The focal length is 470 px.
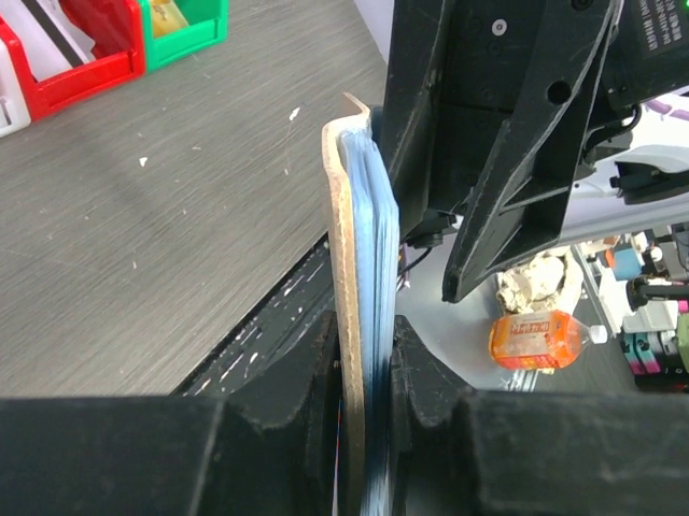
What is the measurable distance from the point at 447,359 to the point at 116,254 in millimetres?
549

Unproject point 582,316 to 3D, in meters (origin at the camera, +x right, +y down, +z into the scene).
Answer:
(0.672, 0.165, 1.272)

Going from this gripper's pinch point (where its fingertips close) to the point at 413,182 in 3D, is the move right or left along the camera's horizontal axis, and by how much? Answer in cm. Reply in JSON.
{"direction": "right", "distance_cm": 2.4}

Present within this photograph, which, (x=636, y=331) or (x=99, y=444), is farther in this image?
(x=636, y=331)

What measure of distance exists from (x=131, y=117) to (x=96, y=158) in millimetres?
60

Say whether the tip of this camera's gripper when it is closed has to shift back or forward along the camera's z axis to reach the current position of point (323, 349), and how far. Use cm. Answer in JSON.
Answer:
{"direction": "back", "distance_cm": 4.4}

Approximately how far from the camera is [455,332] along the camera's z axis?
82.3 cm

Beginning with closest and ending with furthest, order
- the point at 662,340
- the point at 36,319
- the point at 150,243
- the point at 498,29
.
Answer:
the point at 498,29 < the point at 36,319 < the point at 150,243 < the point at 662,340

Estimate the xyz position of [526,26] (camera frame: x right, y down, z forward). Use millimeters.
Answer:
(68, -86, 169)

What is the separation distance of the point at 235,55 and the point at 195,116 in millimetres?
114

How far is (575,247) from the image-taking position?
1.296m

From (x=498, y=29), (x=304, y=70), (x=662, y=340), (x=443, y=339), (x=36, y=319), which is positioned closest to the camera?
(x=498, y=29)

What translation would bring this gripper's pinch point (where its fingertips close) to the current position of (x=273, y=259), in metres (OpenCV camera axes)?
(-0.089, -0.017, 0.415)

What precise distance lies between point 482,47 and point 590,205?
74.5cm

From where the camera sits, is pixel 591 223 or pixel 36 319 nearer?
pixel 36 319

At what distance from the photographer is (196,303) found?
1.585 ft

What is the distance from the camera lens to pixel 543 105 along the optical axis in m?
0.157

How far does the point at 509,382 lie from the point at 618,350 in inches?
165.04

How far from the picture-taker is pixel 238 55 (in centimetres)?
58.5

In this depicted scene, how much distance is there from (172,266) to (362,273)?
409mm

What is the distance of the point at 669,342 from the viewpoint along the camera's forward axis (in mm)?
4118

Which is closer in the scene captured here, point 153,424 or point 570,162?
point 153,424

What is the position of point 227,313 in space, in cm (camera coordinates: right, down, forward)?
(-12.5, 6.0, 50.6)

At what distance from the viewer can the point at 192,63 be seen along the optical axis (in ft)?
1.755

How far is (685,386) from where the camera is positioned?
165.65 inches

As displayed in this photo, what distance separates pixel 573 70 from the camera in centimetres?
15.3

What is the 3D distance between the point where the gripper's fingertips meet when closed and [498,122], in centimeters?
10.1
